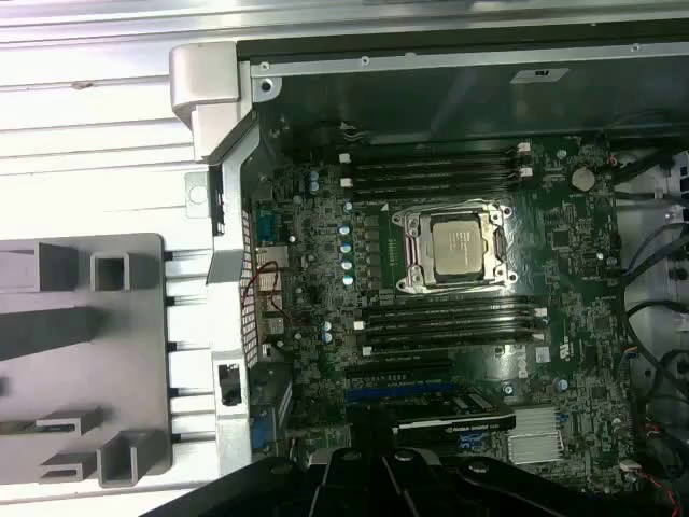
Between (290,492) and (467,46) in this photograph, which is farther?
(467,46)

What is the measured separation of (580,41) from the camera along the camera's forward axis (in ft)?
0.707

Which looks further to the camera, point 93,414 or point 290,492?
point 93,414

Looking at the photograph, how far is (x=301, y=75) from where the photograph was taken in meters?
0.215

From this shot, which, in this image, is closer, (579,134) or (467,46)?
(467,46)

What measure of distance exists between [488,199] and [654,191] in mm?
150

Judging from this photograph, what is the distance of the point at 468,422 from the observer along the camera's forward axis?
286mm

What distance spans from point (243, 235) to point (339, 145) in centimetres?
16.8

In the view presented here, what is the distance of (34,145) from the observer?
37.6cm

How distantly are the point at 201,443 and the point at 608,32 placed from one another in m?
0.406

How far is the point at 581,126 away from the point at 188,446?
431 mm

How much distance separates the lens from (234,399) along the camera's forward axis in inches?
8.03

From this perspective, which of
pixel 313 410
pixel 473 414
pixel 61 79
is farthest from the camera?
pixel 61 79

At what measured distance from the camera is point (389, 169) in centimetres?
36.0

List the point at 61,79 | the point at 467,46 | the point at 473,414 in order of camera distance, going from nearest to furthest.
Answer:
the point at 467,46 < the point at 473,414 < the point at 61,79

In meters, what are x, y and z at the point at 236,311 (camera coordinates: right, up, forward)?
(-0.051, -0.022, 0.204)

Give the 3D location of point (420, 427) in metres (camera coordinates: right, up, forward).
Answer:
(0.052, -0.109, 0.285)

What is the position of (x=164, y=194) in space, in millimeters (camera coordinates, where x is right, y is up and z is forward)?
(-158, 62, 375)

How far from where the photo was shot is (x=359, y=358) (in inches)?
13.99

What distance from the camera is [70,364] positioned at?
0.362m

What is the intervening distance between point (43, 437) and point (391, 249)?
1.099 feet

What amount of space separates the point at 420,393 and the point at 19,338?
0.286m

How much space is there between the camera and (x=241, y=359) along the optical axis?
205 mm
